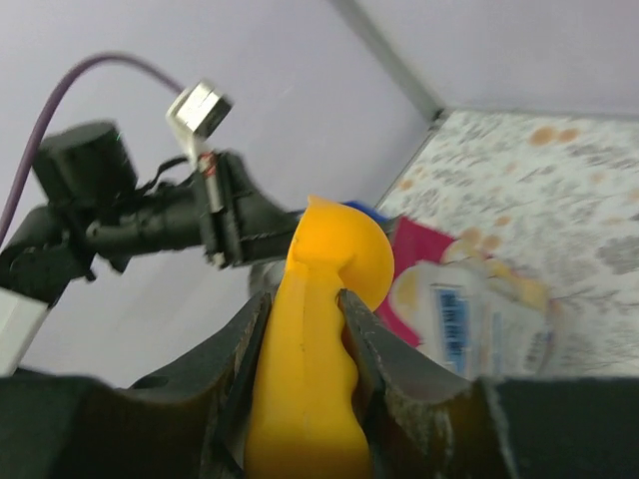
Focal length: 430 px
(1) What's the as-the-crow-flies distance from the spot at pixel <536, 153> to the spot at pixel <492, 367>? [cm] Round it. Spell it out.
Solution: forty-three centimetres
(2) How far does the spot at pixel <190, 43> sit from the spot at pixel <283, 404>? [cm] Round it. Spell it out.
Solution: seventy-eight centimetres
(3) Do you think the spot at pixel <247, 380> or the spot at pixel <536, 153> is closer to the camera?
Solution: the spot at pixel <247, 380>
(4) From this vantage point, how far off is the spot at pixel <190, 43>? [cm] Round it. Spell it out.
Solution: seventy-three centimetres
